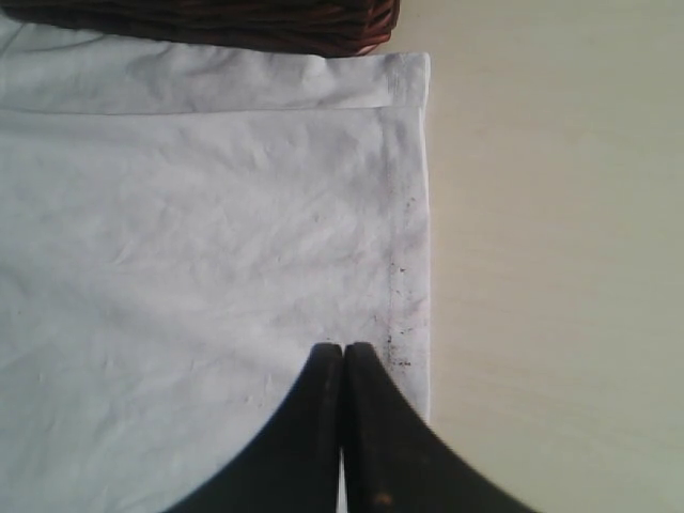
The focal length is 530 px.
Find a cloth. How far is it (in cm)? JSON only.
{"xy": [215, 207], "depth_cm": 29.3}
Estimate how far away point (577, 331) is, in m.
0.25
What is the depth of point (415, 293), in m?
0.27
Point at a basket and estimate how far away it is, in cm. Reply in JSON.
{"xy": [328, 27], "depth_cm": 30.6}
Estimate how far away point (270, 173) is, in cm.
29.8
